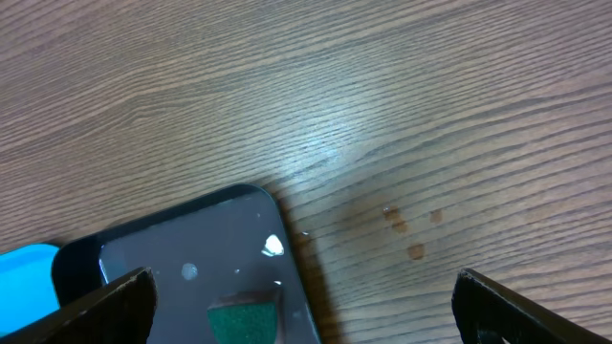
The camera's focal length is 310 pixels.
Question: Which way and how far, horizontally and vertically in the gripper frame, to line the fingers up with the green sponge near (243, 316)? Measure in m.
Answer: 0.045 m to the left; 0.122 m down

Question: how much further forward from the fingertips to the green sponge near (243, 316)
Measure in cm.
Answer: 9.1 cm

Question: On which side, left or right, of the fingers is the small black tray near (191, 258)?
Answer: Left

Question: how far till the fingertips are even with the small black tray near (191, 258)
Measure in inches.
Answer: 5.2 in

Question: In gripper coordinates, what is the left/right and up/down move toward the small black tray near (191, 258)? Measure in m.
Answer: 0.094 m to the left; 0.104 m down

